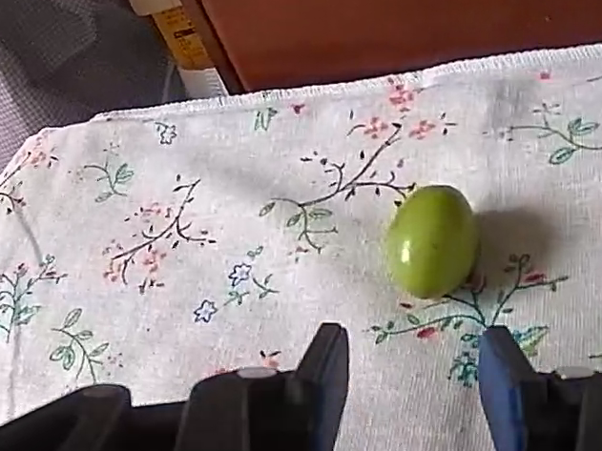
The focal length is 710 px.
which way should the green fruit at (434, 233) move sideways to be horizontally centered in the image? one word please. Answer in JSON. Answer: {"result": "left"}
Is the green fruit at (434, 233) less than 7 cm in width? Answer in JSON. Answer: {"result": true}
